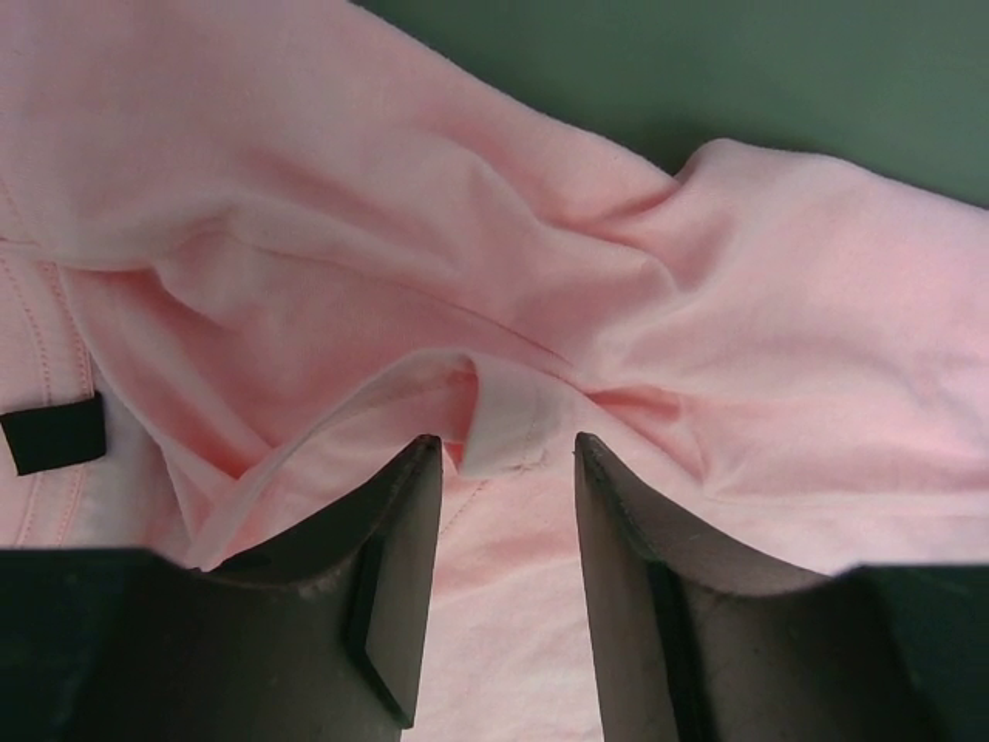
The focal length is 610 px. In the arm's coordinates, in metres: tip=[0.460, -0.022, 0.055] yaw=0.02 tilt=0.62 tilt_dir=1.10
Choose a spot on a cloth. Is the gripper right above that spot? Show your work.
Cloth: at (314, 251)
Where the gripper would land: (501, 443)
Gap right in the picture ≈ -0.039 m
Gap up in the picture ≈ 0.049 m
Picture right, in the arm's axes = (cos(yaw), sin(yaw)) = (cos(0.02), sin(0.02)) = (1.000, 0.020)
Picture up, in the arm's axes = (-sin(yaw), cos(yaw)) = (-0.020, 1.000)
Move = gap right × picture right + gap up × picture up = -0.039 × (1.000, 0.020) + 0.049 × (-0.020, 1.000) = (-0.040, 0.048) m
Goal = tip + move = (0.460, -0.022) + (-0.040, 0.048) = (0.420, 0.026) m
Length of the move = √((-0.040)² + 0.048²) = 0.062 m
Lined up (within 0.02 m)? 0.062 ≥ 0.02, so no
